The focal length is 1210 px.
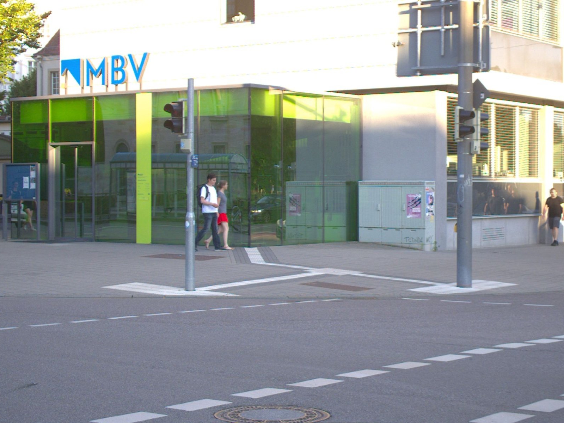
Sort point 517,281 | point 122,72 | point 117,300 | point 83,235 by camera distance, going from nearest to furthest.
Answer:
point 117,300, point 517,281, point 83,235, point 122,72

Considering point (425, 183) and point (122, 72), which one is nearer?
point (425, 183)

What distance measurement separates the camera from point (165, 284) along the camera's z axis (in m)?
20.8

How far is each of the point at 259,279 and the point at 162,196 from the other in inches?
353

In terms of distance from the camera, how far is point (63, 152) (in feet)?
106

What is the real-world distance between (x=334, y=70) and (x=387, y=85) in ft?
5.70

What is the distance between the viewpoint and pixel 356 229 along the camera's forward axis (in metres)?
31.9

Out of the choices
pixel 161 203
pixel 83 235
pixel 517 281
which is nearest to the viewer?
pixel 517 281

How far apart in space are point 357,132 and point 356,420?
972 inches

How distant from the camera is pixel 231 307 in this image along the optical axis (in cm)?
1745

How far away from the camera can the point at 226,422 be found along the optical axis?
805 cm

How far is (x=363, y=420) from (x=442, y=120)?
2328 centimetres

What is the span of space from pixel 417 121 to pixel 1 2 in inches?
552

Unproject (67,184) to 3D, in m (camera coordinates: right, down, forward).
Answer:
(-5.73, -0.72, 32.28)

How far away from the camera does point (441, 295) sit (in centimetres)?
2047

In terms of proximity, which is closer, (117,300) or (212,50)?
(117,300)

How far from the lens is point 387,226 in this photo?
31220 mm

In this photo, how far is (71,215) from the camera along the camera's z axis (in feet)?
107

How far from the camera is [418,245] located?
3065 centimetres

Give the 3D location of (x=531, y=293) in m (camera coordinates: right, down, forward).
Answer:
(4.43, 1.44, 21.36)

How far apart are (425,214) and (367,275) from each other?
804 centimetres

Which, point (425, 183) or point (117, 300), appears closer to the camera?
point (117, 300)

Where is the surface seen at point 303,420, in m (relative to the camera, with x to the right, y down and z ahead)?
(0.14, 1.39, 8.08)
